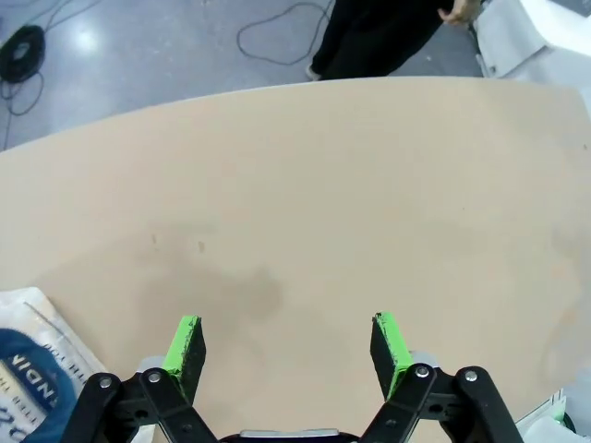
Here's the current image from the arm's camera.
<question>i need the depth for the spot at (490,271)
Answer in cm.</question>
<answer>42.9 centimetres.</answer>
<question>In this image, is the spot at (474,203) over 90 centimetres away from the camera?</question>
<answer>No.</answer>
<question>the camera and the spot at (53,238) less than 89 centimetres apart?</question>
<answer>Yes.</answer>
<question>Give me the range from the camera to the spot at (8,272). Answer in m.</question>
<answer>0.341 metres.</answer>
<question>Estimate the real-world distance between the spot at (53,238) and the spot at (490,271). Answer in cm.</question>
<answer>60.9 centimetres.</answer>
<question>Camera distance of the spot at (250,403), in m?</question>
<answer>0.368 metres.</answer>
